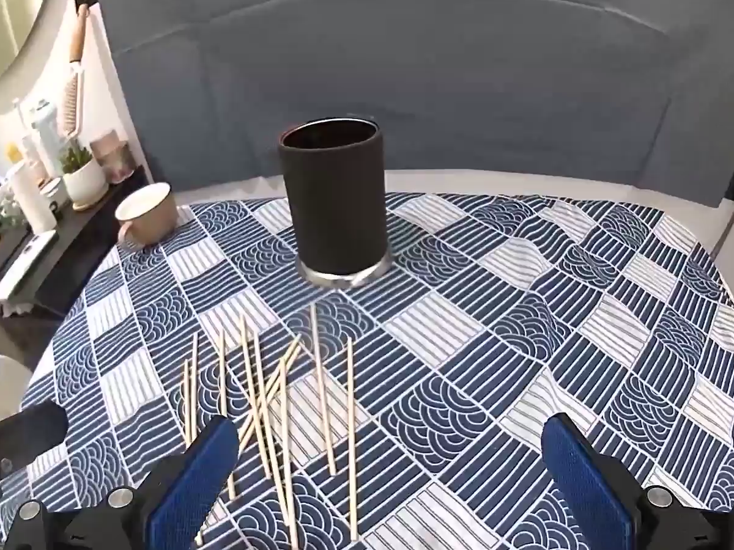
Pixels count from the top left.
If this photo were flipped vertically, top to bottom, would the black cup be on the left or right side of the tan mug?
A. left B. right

B.

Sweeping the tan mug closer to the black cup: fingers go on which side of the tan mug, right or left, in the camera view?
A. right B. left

B.

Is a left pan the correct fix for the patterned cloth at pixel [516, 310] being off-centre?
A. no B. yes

A.

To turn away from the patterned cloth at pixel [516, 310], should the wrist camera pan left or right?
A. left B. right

A.

